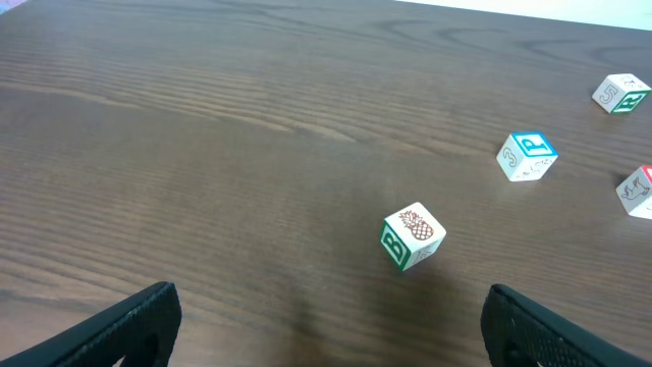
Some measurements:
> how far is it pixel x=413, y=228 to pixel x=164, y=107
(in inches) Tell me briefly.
In the real scene, pixel x=413, y=228 and pixel x=164, y=107 are separated by 10.7 in, point to point.
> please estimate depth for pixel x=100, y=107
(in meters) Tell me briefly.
The depth of pixel x=100, y=107 is 0.328 m.
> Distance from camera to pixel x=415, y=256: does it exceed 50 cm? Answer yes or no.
no
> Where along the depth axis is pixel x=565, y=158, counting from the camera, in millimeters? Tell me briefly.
The depth of pixel x=565, y=158 is 310 mm.
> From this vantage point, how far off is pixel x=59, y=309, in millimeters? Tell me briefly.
From the lens, pixel x=59, y=309 is about 203 mm away.
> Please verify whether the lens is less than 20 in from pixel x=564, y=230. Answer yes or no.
yes
